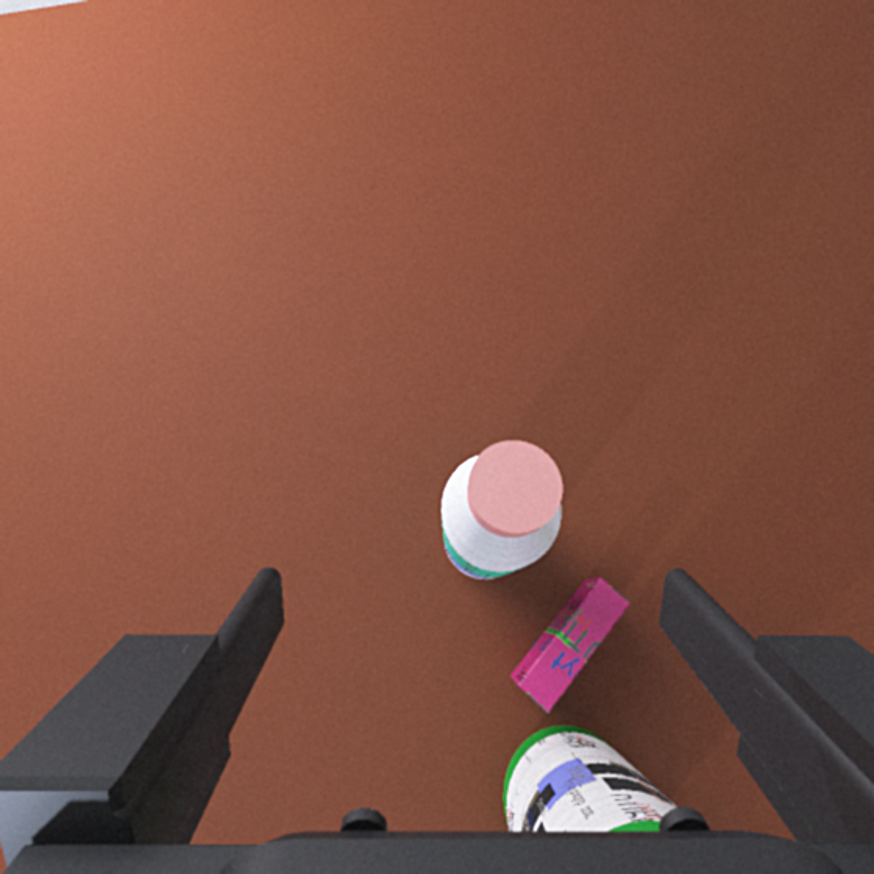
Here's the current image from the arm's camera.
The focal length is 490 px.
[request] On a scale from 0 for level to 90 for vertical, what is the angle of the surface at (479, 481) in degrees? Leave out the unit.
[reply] 0
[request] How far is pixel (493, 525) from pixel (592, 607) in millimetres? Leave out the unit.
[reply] 124
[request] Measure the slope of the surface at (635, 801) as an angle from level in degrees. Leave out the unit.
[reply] 90
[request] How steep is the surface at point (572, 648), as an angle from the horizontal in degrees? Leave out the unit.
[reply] 0
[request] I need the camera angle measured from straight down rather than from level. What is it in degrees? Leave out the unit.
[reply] 18
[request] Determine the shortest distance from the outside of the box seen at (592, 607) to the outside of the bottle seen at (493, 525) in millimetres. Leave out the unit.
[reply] 34
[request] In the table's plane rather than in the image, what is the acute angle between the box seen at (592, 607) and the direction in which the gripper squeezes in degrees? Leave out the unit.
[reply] 48
